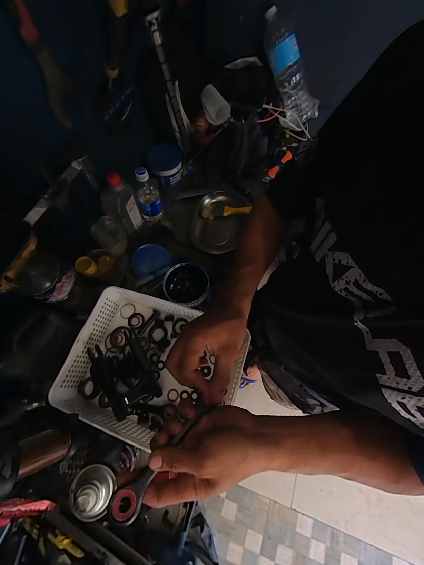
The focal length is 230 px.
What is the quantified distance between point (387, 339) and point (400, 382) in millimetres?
40

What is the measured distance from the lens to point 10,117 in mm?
330

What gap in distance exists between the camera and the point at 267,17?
2.481 ft

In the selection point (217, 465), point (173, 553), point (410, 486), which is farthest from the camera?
point (173, 553)

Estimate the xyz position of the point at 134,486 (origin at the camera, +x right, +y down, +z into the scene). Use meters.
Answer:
(-0.084, 0.219, 0.250)

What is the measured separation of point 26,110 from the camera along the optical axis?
0.34 meters

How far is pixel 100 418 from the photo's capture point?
0.44m

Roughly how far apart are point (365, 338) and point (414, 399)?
5.9cm

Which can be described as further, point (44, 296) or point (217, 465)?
point (44, 296)

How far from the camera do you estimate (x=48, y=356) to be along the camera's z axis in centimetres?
43.6

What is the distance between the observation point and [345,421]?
32.0 centimetres

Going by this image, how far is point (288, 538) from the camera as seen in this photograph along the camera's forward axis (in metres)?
1.09

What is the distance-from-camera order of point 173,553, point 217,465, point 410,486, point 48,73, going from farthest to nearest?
point 173,553 → point 48,73 → point 410,486 → point 217,465

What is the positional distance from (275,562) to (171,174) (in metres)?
1.66

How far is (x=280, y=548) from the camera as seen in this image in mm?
1072

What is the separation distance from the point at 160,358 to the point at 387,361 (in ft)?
1.36

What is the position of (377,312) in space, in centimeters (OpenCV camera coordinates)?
(15.4, 2.8, 22.1)

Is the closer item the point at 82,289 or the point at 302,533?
the point at 82,289

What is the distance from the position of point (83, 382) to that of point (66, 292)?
0.21 meters

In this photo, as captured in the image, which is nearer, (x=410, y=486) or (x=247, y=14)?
(x=410, y=486)

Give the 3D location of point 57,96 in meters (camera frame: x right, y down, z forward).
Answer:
(-0.257, -0.309, 0.379)

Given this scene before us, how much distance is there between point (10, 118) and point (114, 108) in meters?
0.20

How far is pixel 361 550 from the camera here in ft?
3.49
